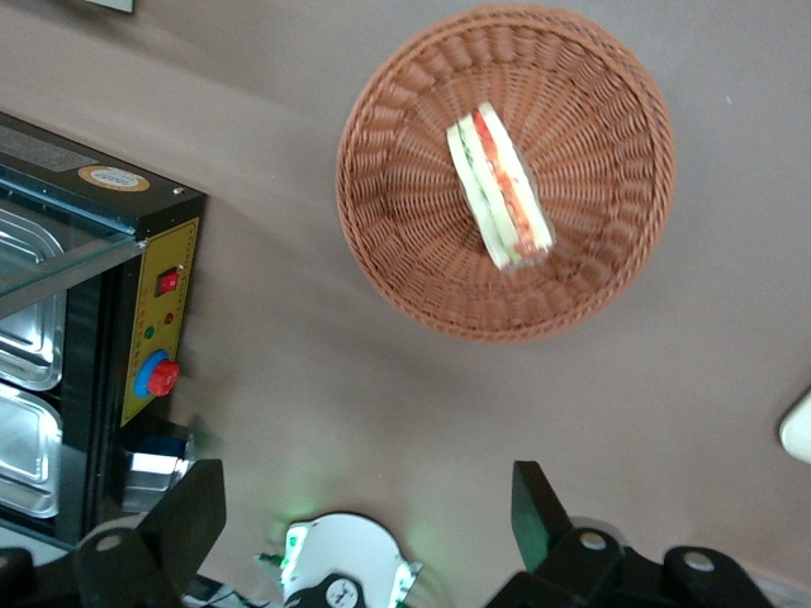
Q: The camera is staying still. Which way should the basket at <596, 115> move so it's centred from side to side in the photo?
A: left
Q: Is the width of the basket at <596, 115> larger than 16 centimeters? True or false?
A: true
